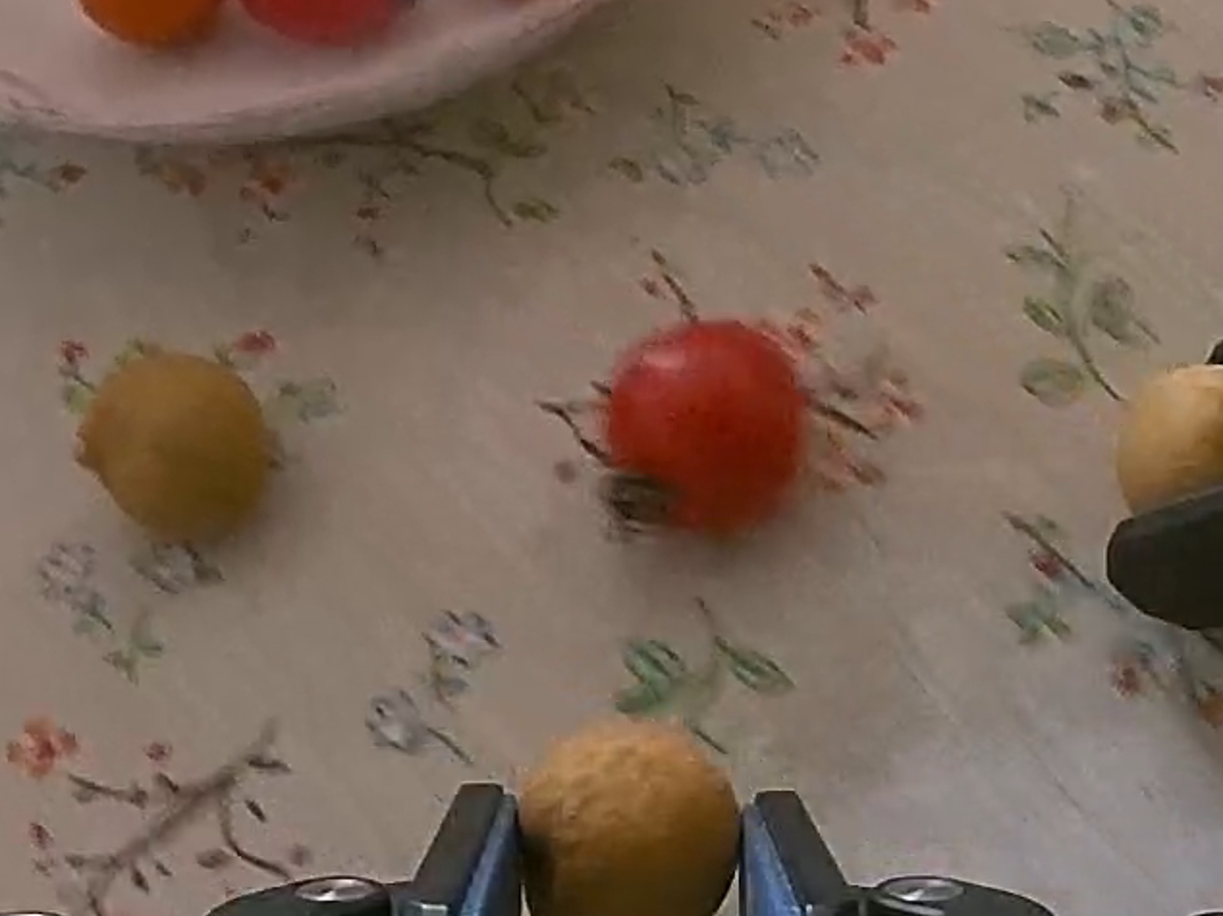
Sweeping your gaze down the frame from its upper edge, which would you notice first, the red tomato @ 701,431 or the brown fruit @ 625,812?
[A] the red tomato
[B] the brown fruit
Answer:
[A] the red tomato
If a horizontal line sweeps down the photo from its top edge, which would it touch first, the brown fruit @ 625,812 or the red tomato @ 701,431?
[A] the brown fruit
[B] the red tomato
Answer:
[B] the red tomato
